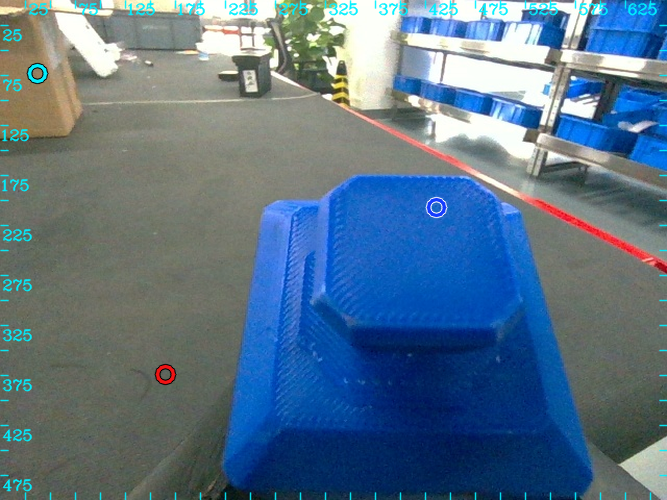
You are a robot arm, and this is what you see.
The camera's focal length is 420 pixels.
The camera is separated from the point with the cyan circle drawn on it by 863 millimetres.
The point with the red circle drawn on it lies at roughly 366 millimetres from the camera.
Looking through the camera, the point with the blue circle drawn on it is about 67 millimetres away.
